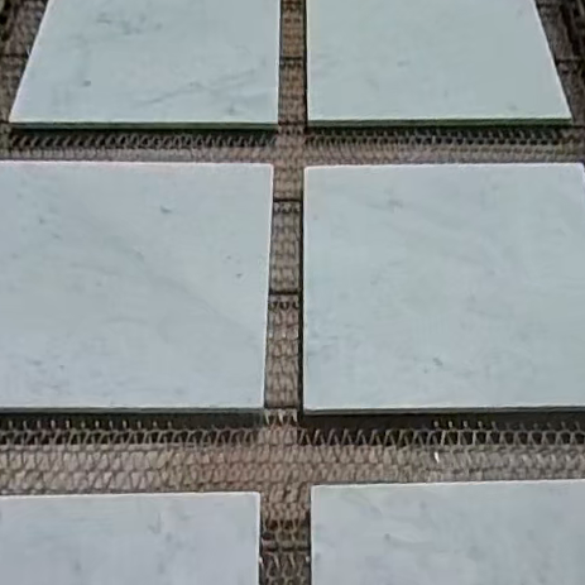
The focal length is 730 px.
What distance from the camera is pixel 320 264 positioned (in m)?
0.701

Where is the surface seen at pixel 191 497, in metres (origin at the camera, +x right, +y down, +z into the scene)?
(-0.079, 0.162, 0.570)

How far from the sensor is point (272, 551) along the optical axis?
1.836 feet

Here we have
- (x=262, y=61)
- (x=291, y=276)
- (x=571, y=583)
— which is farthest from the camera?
(x=262, y=61)

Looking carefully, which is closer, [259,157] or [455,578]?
[455,578]

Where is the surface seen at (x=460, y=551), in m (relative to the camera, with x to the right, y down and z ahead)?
(0.129, 0.198, 0.540)

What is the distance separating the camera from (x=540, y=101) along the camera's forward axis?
2.785ft

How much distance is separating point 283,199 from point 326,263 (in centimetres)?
13.0

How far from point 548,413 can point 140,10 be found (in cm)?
72.2

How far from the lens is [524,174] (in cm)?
78.1

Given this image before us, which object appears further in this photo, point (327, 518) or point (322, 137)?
point (322, 137)

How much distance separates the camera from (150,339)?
0.660 meters

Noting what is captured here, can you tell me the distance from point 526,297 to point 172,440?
348 mm

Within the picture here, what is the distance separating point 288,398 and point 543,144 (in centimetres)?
43.4

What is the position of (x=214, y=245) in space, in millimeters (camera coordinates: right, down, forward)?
(-76, -45, 730)

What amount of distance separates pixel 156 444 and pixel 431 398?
0.238 meters

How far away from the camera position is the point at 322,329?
2.175 ft

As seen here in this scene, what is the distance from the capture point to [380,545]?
545mm

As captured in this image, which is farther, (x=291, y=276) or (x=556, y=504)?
(x=291, y=276)

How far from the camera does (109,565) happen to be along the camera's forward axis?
21.30 inches

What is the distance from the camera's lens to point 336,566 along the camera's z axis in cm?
53.3

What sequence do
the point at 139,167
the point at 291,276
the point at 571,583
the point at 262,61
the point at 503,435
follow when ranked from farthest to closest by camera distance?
1. the point at 262,61
2. the point at 139,167
3. the point at 291,276
4. the point at 503,435
5. the point at 571,583

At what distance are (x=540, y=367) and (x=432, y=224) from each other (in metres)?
0.186
